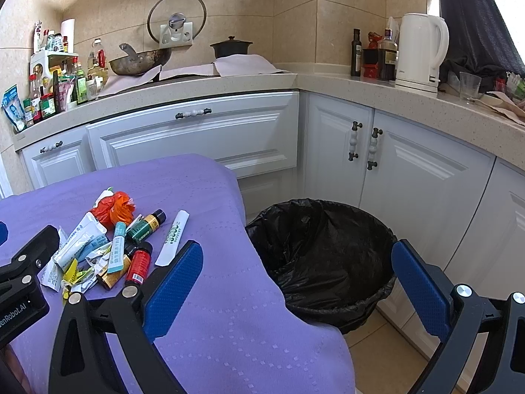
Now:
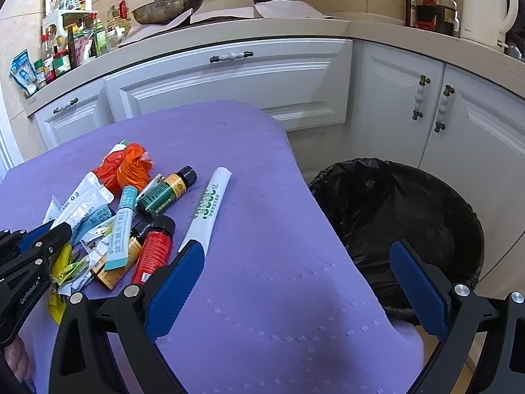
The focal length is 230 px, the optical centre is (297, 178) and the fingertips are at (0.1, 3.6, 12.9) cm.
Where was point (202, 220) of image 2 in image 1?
[170, 245]
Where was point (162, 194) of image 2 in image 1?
[143, 228]
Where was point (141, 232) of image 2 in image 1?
[130, 251]
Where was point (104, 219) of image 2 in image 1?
[102, 244]
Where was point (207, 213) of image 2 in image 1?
[173, 240]
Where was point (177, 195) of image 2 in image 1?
[153, 229]
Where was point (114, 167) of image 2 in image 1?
[107, 208]
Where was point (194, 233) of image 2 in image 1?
[165, 253]
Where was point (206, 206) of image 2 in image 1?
[172, 236]
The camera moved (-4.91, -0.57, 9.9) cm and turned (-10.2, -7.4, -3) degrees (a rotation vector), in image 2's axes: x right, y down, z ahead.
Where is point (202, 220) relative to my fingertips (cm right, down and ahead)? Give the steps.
Match in image 1: (170, 245)
Lens distortion: too large to triangulate
Depth by eye ~ 17.5 cm
Right of the camera ~ -7.8 cm
Down from the camera ~ 3.5 cm
Offset = (right, down, depth) - fingertips = (-7.8, 3.5, 17.5) - (0.1, 3.6, 12.9) = (-7.9, -0.1, 4.6) cm
Between the fingers? no
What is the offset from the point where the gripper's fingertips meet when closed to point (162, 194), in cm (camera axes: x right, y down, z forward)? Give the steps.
Match in image 1: (143, 228)
Lens distortion: too large to triangulate
Depth by eye ~ 18.7 cm
Right of the camera ~ -12.6 cm
Down from the camera ~ 1.5 cm
Offset = (right, down, depth) - fingertips = (-12.6, 1.5, 18.7) - (0.1, 3.6, 12.9) = (-12.7, -2.1, 5.8) cm
Between the fingers? no
